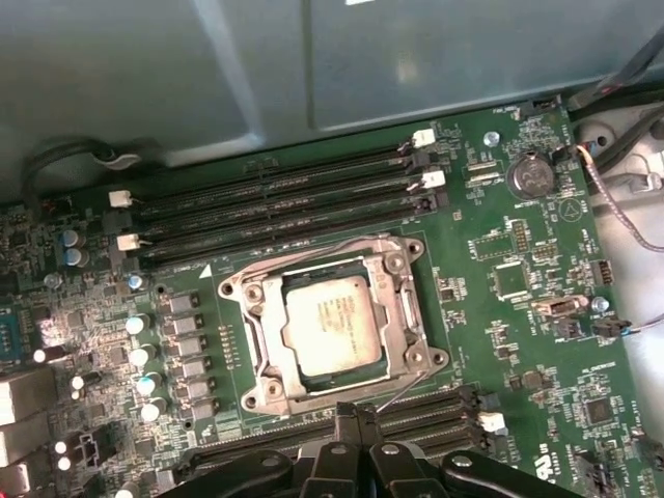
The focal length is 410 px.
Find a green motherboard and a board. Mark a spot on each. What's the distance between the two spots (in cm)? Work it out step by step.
Green motherboard: at (469, 204), depth ≈ 20.8 cm
Board: at (503, 253), depth ≈ 20.7 cm
Difference across the image ≈ 3.0 cm
Depth difference = 20.8 − 20.7 = 0.1 cm
Total distance = √(difference across the image² + depth difference²) = √(3.0² + 0.1²) = 3.0 cm
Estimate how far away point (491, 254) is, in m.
0.207
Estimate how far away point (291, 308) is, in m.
0.194
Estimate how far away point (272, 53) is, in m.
0.125
